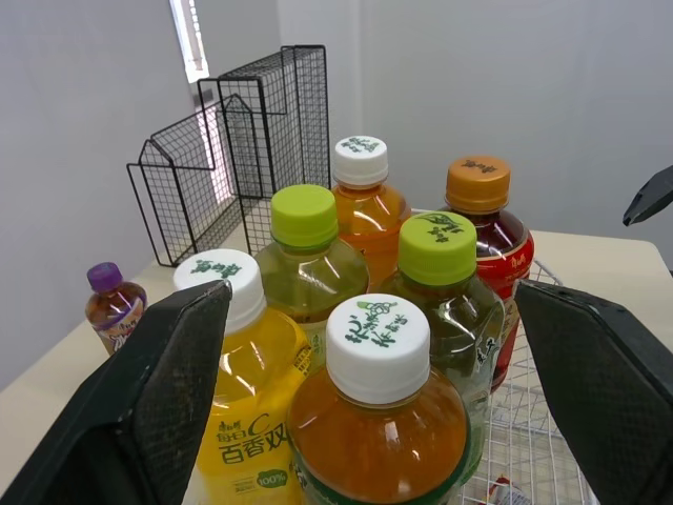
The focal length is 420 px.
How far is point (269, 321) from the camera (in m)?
0.16
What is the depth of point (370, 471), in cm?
12.1
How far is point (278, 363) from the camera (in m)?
0.15
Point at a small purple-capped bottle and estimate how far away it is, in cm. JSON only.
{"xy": [110, 306], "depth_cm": 42.0}
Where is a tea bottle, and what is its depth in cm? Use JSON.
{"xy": [376, 422], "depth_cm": 12.3}
